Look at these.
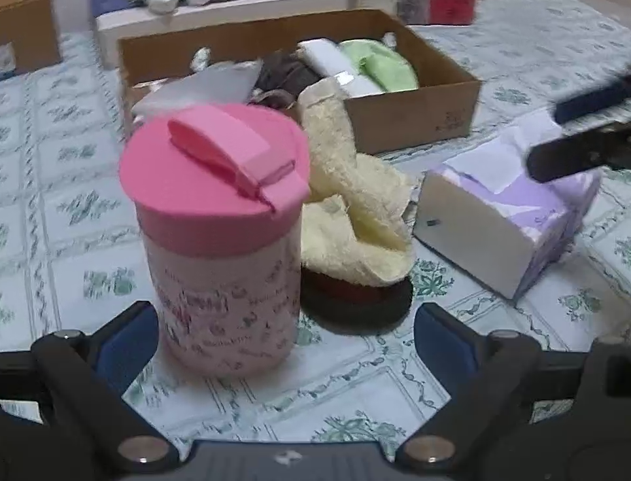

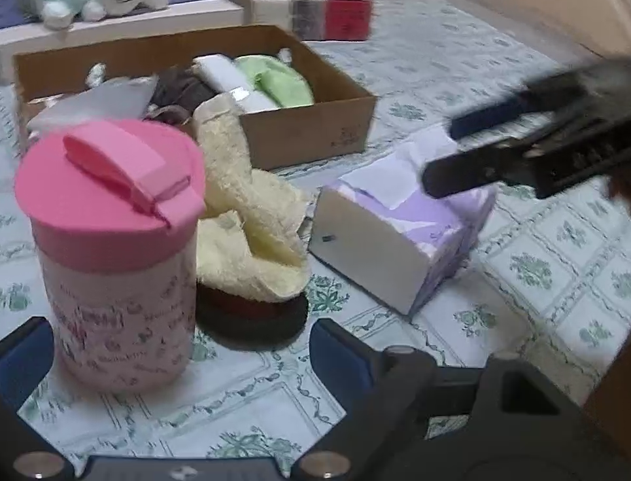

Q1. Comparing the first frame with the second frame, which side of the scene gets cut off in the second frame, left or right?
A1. left

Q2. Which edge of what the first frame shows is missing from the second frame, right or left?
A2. left

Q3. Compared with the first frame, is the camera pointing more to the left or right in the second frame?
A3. right

